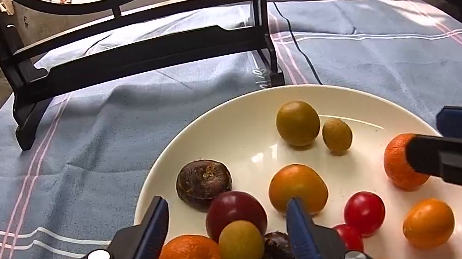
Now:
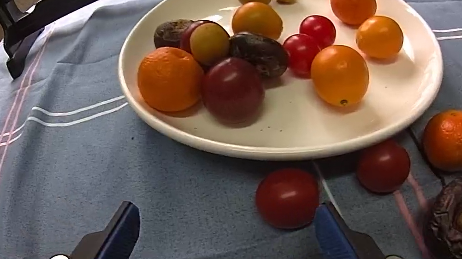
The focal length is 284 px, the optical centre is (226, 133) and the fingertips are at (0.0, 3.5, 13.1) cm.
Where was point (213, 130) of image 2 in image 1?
out of view
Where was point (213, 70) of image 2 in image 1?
out of view
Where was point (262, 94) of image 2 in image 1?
out of view
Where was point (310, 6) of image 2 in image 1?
[361, 157]
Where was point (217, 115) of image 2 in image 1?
out of view
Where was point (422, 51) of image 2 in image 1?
out of view
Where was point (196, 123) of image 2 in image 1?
out of view
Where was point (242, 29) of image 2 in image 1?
[280, 207]
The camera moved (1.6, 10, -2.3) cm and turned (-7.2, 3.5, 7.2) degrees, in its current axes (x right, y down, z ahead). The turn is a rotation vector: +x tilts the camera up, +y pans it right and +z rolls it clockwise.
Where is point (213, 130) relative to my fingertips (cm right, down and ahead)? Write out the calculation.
Match in image 1: out of view, so can't triangulate
Depth: about 17.6 cm
Right of the camera = (x - centre x) * depth / focal length = (213 - 226) * 17.6 / 284 = -0.8 cm
Down from the camera = (y - centre y) * depth / focal length = (130 - 133) * 17.6 / 284 = -0.2 cm
From the fingertips = (right, down, depth) - fingertips = (-0.8, -0.2, 17.6) - (0.0, 3.5, 13.1) = (-0.8, -3.7, 4.5) cm
Between the fingers? no
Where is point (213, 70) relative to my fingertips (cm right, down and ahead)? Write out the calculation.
Match in image 1: out of view, so can't triangulate
Depth: about 16.4 cm
Right of the camera = (x - centre x) * depth / focal length = (213 - 226) * 16.4 / 284 = -0.8 cm
Down from the camera = (y - centre y) * depth / focal length = (70 - 133) * 16.4 / 284 = -3.6 cm
From the fingertips = (right, down, depth) - fingertips = (-0.8, -3.6, 16.4) - (0.0, 3.5, 13.1) = (-0.8, -7.1, 3.3) cm
Between the fingers? no
